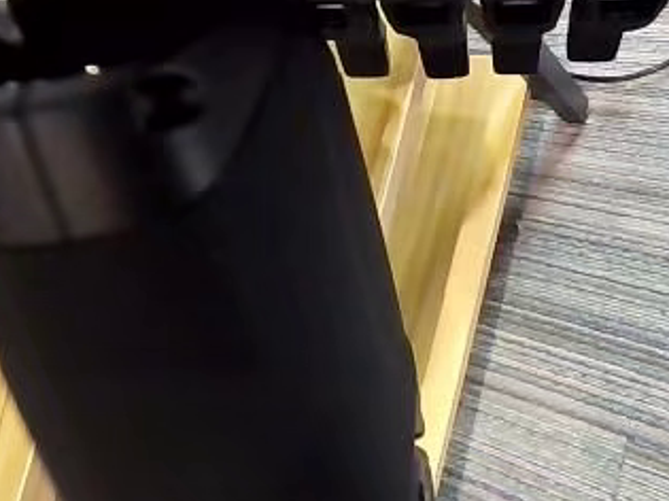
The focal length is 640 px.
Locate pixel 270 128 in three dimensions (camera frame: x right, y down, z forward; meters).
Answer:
(-0.005, -0.010, 0.053)

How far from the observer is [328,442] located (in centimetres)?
6.3

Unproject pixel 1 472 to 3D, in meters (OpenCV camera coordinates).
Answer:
(-0.107, 0.071, 0.244)

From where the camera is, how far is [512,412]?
585 mm

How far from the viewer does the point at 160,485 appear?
6.0 centimetres

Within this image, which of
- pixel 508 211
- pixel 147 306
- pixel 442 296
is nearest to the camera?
pixel 147 306

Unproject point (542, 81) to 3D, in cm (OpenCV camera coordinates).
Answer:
(16.7, -13.6, 48.9)

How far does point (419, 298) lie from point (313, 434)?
468mm

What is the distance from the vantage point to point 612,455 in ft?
1.751

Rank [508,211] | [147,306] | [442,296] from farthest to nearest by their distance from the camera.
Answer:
[508,211] → [442,296] → [147,306]

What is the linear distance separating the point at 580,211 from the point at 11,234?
56.6 cm

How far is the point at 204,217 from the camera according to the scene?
0.169ft

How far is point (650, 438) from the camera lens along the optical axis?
518 millimetres

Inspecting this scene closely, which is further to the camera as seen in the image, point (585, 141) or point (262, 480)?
point (585, 141)

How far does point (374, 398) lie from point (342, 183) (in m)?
0.022

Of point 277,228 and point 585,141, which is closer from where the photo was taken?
point 277,228

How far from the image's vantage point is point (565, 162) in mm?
570

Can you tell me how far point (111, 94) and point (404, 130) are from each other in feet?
1.077

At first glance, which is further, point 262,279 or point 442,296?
point 442,296

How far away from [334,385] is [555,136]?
0.568 meters

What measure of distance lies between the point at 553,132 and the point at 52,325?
0.584 m

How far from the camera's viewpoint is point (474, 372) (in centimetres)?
60.8

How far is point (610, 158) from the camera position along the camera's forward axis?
547 millimetres
